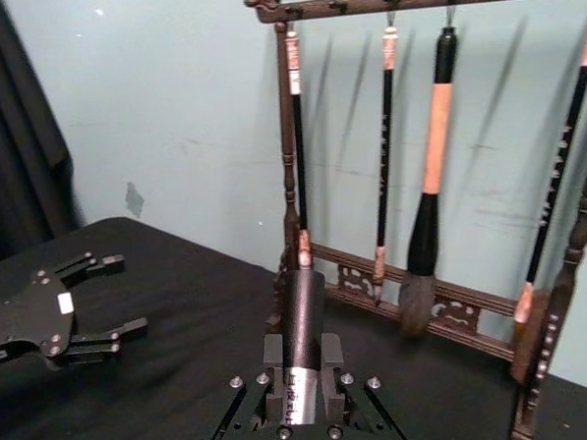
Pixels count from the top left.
For this image, is the camera closer to the surface at (30,383) or not, when compared with the marker seen at (303,326)? -> Nope.
Next: the surface at (352,141) or the surface at (76,34), which is closer to the camera? -> surface at (352,141)
Looking at this photo, what's the depth of the surface at (289,69) (inches)? A rough figure will do. Just the number. -> 13
What's the z-distance of the surface at (501,351) from the camera (inches)? A rough figure will do. Just the number. -> 13
What depth would a depth sensor at the camera report for the surface at (419,39) (inches)? A rough figure will do. Just the number. -> 13
Does the surface at (189,44) lie beyond 8 inches of the camera? -> Yep.
